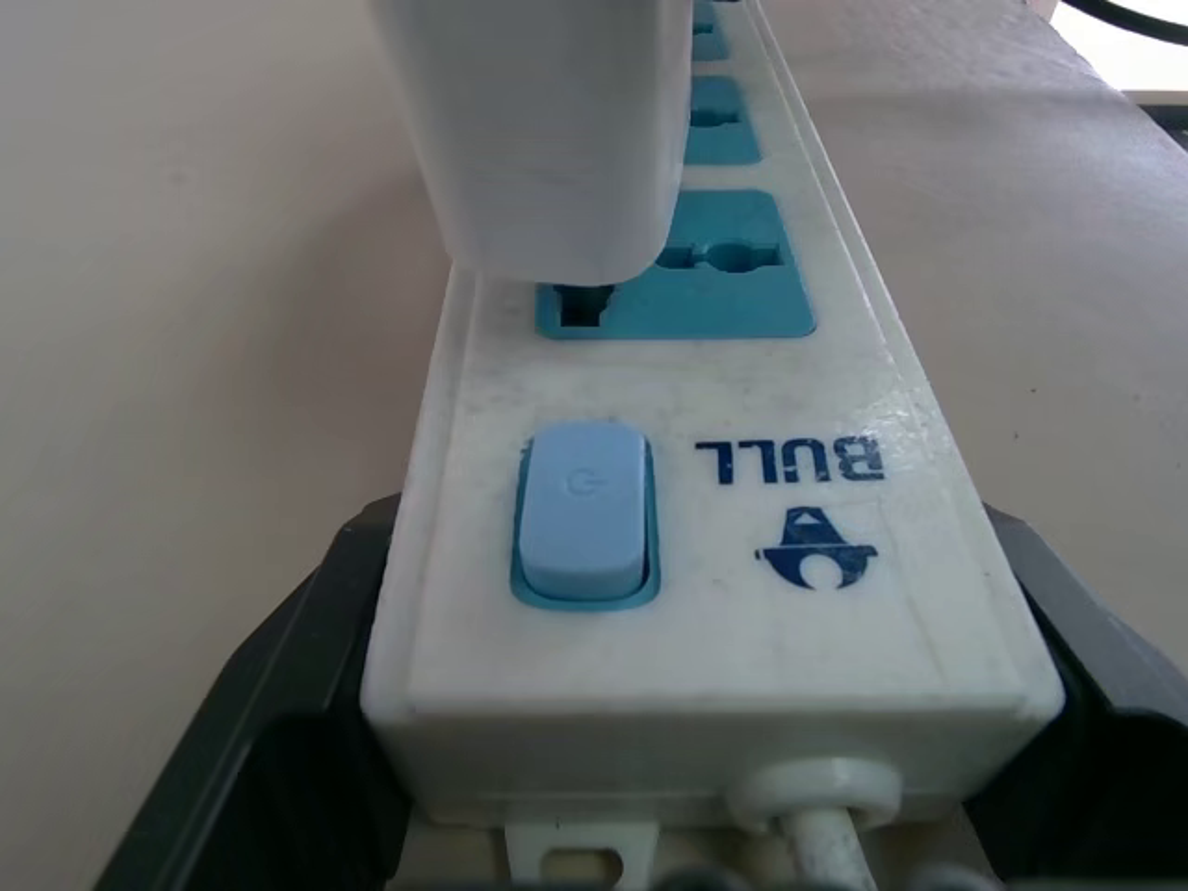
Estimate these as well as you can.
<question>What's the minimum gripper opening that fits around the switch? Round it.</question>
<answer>Approx. 1 centimeter.</answer>
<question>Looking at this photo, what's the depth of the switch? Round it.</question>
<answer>Approx. 7 centimeters.</answer>
